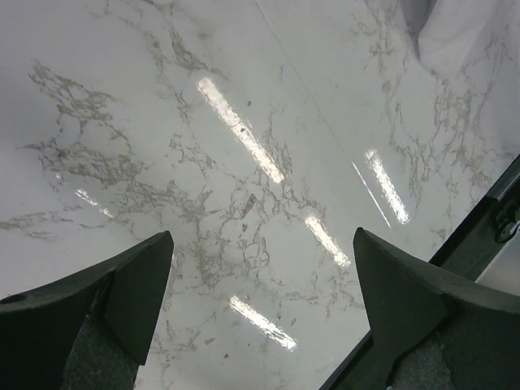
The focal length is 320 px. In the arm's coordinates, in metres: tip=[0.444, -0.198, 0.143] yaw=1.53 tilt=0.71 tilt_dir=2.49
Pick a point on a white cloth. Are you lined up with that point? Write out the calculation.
White cloth: at (456, 23)
Going straight down, the gripper lands at: (190, 173)
Gap right in the picture ≈ 0.286 m
Gap up in the picture ≈ 0.132 m
Picture right, in the arm's axes = (cos(yaw), sin(yaw)) = (cos(1.53), sin(1.53)) = (0.041, 0.999)
Picture up, in the arm's axes = (-sin(yaw), cos(yaw)) = (-0.999, 0.041)
Move = gap right × picture right + gap up × picture up = 0.286 × (0.041, 0.999) + 0.132 × (-0.999, 0.041) = (-0.120, 0.291) m
Target = tip + move = (0.444, -0.198) + (-0.120, 0.291) = (0.324, 0.093) m
Length of the move = √((-0.120)² + 0.291²) = 0.315 m
Lined up (within 0.02 m)? 0.315 ≥ 0.02, so no
